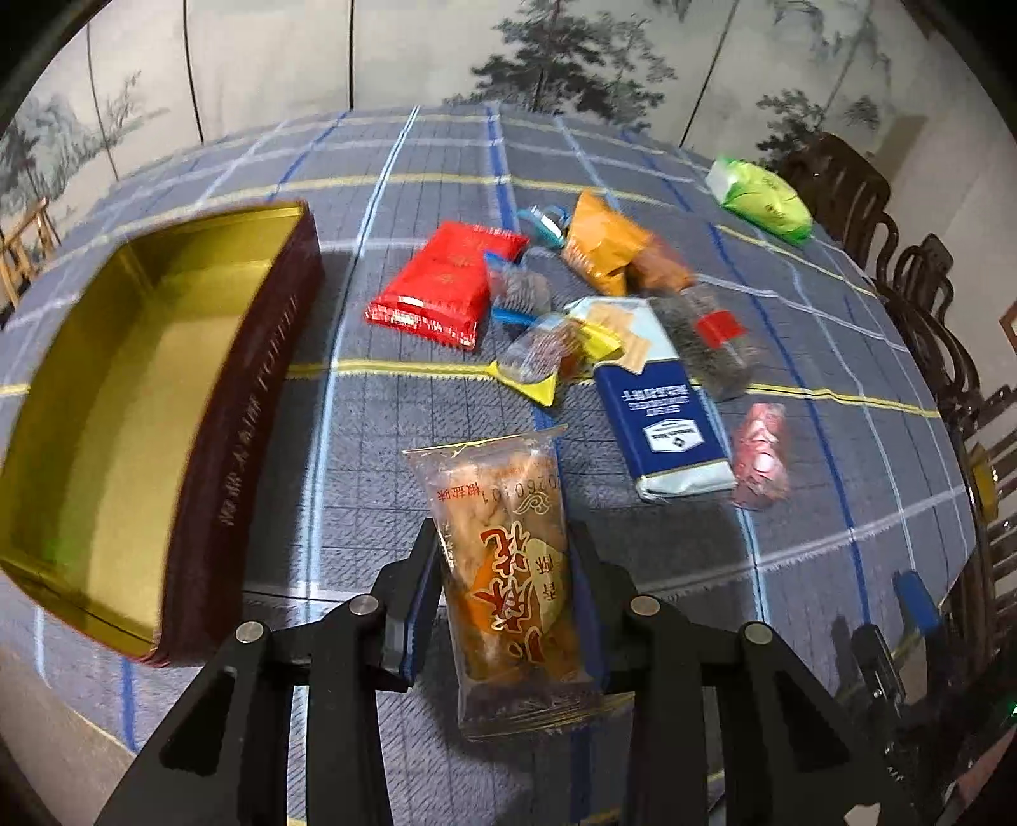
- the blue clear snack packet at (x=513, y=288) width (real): 3.4 centimetres
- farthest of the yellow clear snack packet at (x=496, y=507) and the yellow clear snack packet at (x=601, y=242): The yellow clear snack packet at (x=601, y=242)
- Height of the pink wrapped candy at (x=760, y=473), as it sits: 3.1 centimetres
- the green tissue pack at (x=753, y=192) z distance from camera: 33.0 centimetres
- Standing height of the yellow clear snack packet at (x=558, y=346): 2.5 centimetres
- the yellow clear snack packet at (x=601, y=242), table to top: 4.3 centimetres
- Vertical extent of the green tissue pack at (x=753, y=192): 5.5 centimetres
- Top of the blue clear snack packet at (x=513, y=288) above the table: 2.3 centimetres
